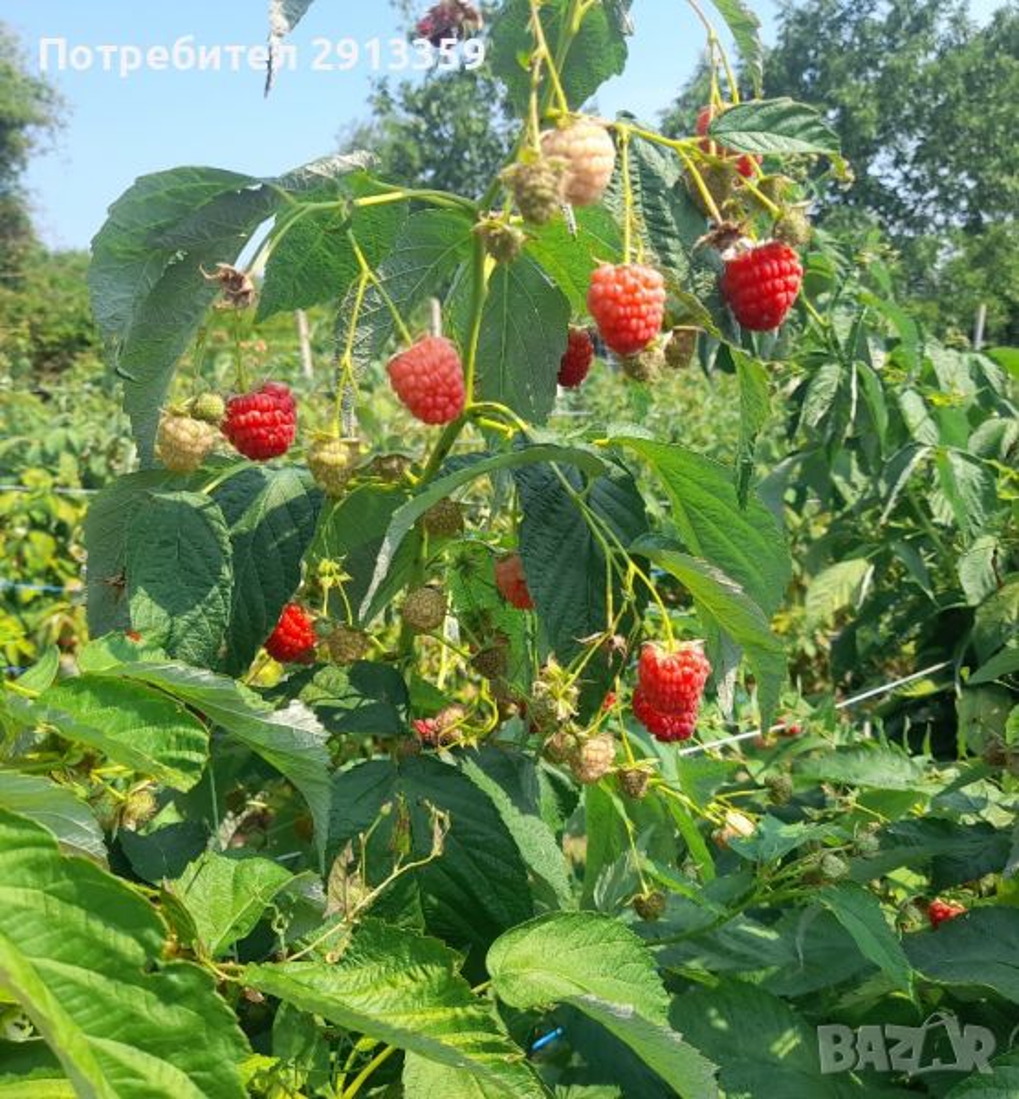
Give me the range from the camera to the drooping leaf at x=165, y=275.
The camera is 20.8 inches from the drooping leaf at x=165, y=275.
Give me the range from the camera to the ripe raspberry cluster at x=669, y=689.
The camera is 21.7 inches from the ripe raspberry cluster at x=669, y=689.
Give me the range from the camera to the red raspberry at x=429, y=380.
The camera is 20.9 inches from the red raspberry at x=429, y=380.
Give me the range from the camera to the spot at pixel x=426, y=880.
The camera is 21.6 inches from the spot at pixel x=426, y=880.
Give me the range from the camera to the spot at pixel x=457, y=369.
The camera is 21.1 inches from the spot at pixel x=457, y=369.
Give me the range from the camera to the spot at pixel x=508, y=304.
The camera is 22.3 inches from the spot at pixel x=508, y=304.
